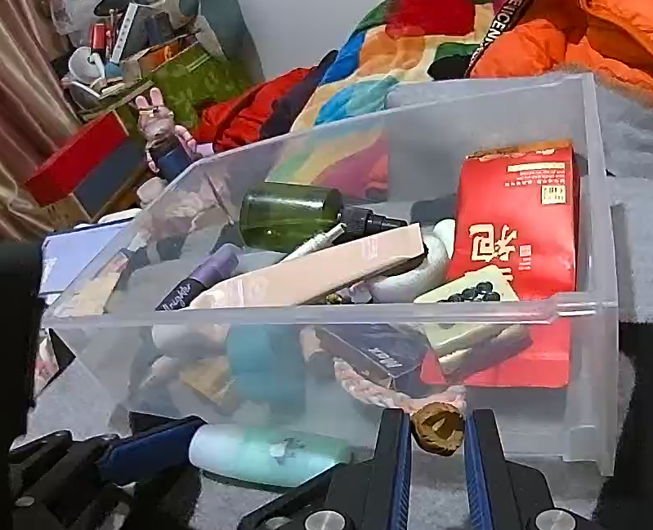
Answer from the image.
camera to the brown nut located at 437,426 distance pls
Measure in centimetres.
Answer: 11.8
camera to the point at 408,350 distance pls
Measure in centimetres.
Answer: 12.9
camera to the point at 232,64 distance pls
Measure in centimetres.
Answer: 186.4
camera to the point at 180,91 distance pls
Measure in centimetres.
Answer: 165.6
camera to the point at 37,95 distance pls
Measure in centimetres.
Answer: 168.9
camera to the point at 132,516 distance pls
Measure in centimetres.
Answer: 19.8
